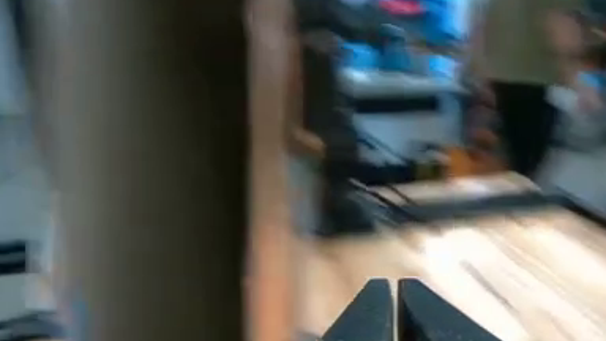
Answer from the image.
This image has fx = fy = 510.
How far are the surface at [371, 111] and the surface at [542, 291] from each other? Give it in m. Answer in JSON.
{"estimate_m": 0.717}
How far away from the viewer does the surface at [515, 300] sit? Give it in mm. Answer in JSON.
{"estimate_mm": 529}
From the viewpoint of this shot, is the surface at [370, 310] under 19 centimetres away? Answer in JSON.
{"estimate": true}
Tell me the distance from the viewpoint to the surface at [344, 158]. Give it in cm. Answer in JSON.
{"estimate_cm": 71.5}
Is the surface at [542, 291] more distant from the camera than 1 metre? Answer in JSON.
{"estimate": false}
